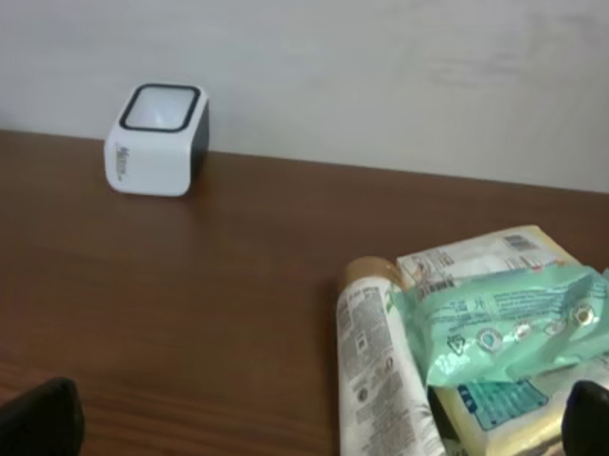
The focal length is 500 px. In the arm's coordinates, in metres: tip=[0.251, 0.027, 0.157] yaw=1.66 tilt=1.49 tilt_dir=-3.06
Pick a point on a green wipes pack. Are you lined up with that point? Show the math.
Green wipes pack: at (505, 325)
Going straight down, the gripper lands: below the picture
Offset right in the picture: about 0.101 m
Offset up in the picture: about 0.135 m
Picture right, in the arm's axes = (cos(yaw), sin(yaw)) = (cos(1.66), sin(1.66)) = (-0.089, 0.996)
Picture up, in the arm's axes = (-sin(yaw), cos(yaw)) = (-0.996, -0.089)
Move = offset right * picture right + offset up * picture up = 0.101 * (-0.089, 0.996) + 0.135 * (-0.996, -0.089) = (-0.143, 0.089) m
Target = tip + move = (0.251, 0.027) + (-0.143, 0.089) = (0.108, 0.116) m
Distance to move = sqrt((-0.143)^2 + 0.089^2) = 0.168 m
Lined up (within 0.02 m)? 0.168 >= 0.02, so no
